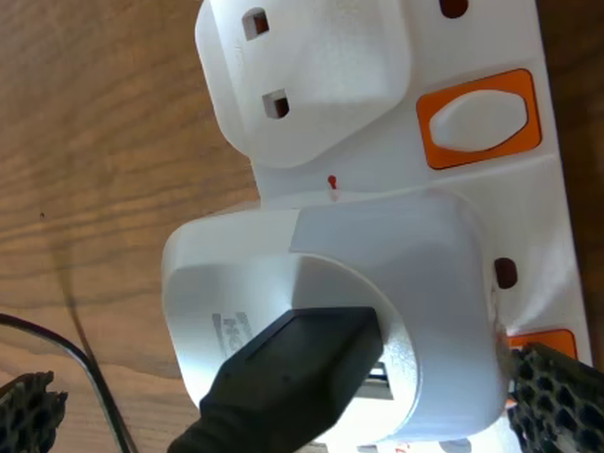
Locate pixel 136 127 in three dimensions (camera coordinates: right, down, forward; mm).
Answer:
(-60, -36, 162)

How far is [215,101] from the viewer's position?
10.9cm

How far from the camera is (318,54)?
0.318 feet

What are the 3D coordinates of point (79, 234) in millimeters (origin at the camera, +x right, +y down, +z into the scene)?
(-96, 3, 192)

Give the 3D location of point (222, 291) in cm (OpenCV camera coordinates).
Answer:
(-1.5, 1.2, 8.7)

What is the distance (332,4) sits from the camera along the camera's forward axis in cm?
9.3

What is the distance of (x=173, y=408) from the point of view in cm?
19.6

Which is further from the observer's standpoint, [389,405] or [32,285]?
[32,285]

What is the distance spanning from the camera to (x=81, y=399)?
226 mm

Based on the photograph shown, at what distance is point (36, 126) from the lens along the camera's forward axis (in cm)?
18.4

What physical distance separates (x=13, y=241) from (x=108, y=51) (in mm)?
115

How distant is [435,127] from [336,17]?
2.9 cm

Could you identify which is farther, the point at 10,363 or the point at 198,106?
the point at 10,363

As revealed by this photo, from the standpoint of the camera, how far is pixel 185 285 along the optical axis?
0.300 ft

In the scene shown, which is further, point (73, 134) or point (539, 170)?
point (73, 134)

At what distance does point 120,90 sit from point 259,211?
0.333 feet

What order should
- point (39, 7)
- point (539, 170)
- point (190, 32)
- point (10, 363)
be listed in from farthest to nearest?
point (10, 363), point (39, 7), point (190, 32), point (539, 170)

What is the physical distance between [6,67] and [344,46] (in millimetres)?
162

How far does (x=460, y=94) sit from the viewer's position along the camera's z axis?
92 millimetres

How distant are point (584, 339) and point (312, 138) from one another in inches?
2.81

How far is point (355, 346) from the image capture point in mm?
64

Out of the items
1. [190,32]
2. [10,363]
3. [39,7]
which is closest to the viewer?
[190,32]

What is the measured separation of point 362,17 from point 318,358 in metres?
0.066
